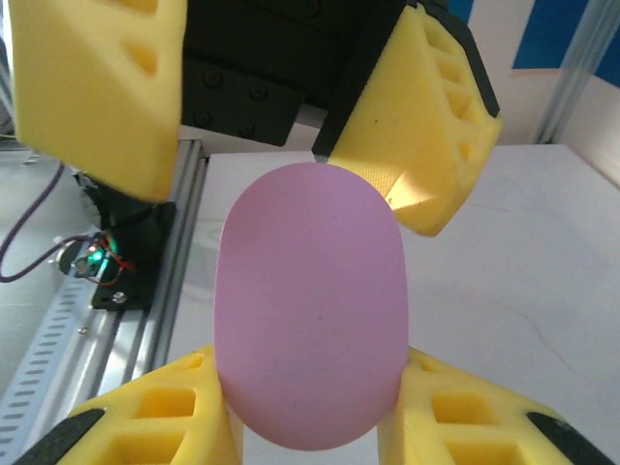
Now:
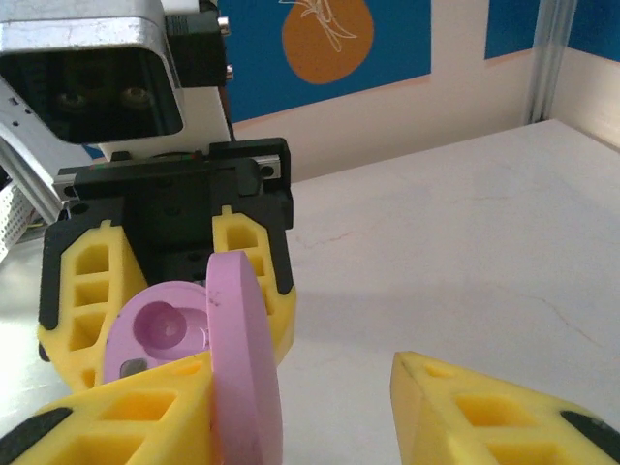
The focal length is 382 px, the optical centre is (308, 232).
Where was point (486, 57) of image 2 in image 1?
[514, 67]
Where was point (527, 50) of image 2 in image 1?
[554, 69]
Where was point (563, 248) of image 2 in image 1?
[551, 270]
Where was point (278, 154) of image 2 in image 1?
moved
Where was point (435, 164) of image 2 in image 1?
hidden
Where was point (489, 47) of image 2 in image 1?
[519, 58]
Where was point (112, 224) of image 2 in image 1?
moved
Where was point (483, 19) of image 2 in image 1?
[521, 27]
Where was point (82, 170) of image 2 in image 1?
moved
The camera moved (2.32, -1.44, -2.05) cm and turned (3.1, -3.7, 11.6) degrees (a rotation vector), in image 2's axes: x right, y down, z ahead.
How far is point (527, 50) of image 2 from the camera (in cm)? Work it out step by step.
Same point in image 1: (554, 69)
Lens distortion: small
With the camera's turn undone = (554, 69) rotated by (-3.1, 3.7, -11.6) degrees = (546, 38)
Shift in x = 546 − 527 = 19 px
Pixels from centre = 546 − 308 = 238 px
Depth = (focal length × move right − pixels from centre × move ahead) / shift = (382 × 2.32 − 238 × (-2.05)) / 19 = (886.24 − (-487.9)) / 19 = 1374.14 / 19 = 72.3 cm
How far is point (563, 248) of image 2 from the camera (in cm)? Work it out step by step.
Same point in image 1: (551, 270)
Lens distortion: small
With the camera's turn undone = (551, 270) rotated by (-3.1, 3.7, -11.6) degrees = (593, 238)
Shift in x = 593 − 563 = 30 px
Pixels from centre = 593 − 308 = 285 px
Depth = (focal length × move right − pixels from centre × move ahead) / shift = (382 × 2.32 − 285 × (-2.05)) / 30 = (886.24 − (-584.25)) / 30 = 1470.49 / 30 = 49.0 cm
